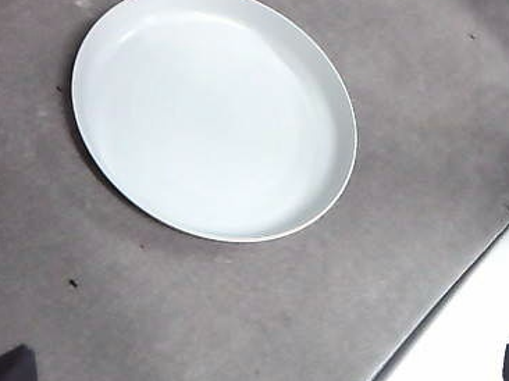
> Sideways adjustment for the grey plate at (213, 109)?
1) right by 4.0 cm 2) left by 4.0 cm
2
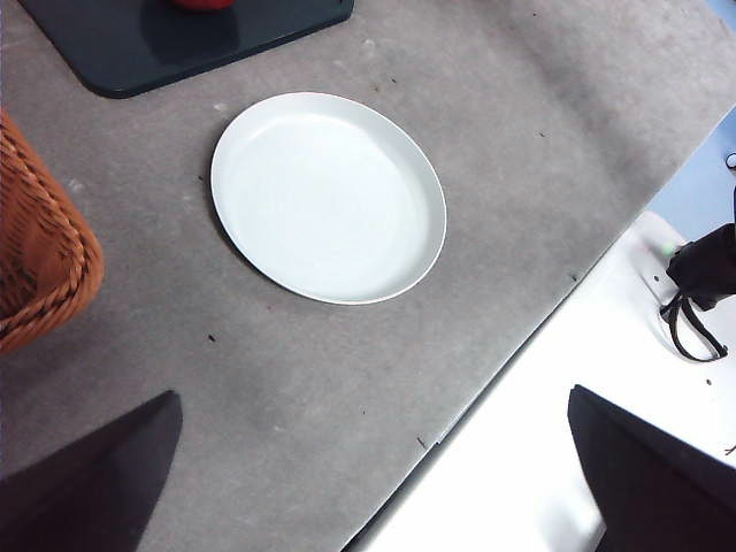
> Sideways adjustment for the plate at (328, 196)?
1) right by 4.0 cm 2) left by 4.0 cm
2
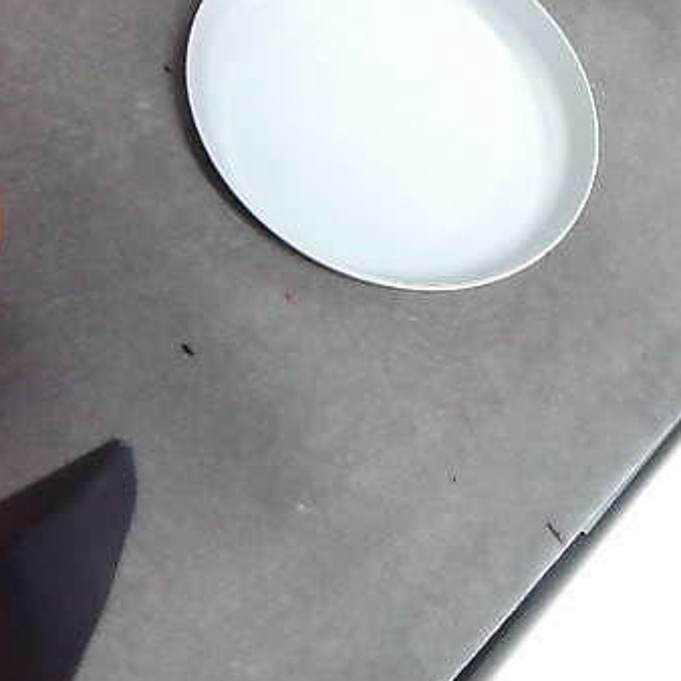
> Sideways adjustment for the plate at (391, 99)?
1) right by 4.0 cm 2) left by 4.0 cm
2
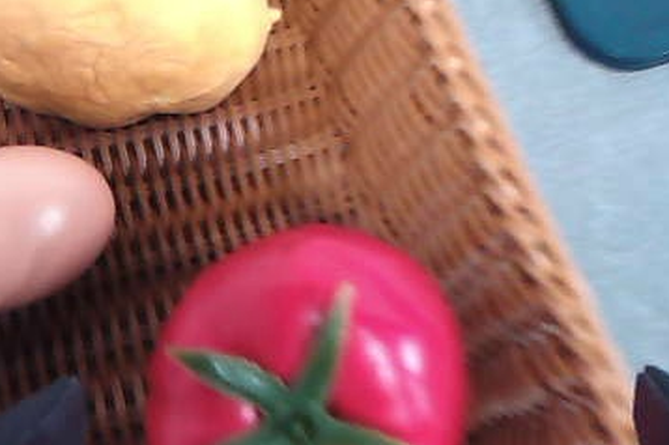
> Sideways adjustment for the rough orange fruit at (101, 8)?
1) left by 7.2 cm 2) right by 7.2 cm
1
